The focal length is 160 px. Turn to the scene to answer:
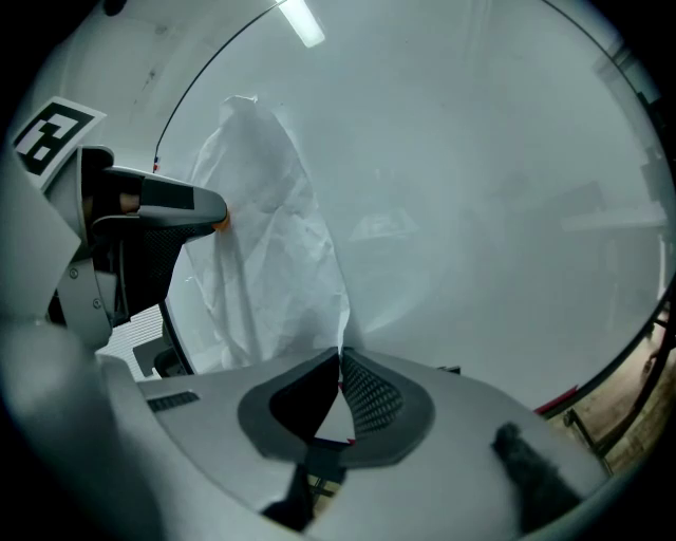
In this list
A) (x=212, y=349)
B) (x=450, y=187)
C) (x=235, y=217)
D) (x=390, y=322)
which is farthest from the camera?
(x=212, y=349)

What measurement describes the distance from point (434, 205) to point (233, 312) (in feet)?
0.634

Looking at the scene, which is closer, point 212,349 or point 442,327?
point 442,327

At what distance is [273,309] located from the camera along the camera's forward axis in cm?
12.1

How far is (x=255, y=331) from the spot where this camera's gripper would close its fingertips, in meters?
0.077

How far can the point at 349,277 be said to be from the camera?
100mm

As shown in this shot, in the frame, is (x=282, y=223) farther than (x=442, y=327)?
Yes

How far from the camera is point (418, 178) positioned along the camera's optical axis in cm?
7.7

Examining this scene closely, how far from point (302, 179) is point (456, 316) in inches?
5.24

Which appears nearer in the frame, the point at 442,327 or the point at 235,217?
the point at 442,327

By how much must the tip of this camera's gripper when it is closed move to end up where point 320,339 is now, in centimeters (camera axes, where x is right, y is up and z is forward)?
(-0.8, 0.2, 0.4)

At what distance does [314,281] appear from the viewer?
0.106 meters

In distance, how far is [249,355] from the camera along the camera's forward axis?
0.140 m

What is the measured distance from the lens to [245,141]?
0.113m

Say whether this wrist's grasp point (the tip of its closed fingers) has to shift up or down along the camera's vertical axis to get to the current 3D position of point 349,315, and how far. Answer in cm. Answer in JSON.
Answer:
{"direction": "up", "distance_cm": 2.3}

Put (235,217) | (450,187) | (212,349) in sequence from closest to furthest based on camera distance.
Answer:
(450,187), (235,217), (212,349)

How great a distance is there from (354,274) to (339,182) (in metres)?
0.059

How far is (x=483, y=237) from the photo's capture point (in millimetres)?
69

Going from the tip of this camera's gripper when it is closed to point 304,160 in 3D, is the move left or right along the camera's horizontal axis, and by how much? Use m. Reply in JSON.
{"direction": "left", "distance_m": 0.019}

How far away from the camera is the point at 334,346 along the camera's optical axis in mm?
109

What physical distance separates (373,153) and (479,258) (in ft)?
0.282

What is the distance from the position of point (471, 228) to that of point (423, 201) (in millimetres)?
31

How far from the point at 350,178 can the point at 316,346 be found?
119 mm

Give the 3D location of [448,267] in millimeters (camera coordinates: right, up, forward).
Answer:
(59, 1, 79)

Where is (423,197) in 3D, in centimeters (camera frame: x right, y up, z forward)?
(4.5, 4.0, 7.8)

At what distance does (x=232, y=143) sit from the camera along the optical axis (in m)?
0.119

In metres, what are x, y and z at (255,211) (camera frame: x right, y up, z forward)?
(-0.072, 0.049, 0.121)
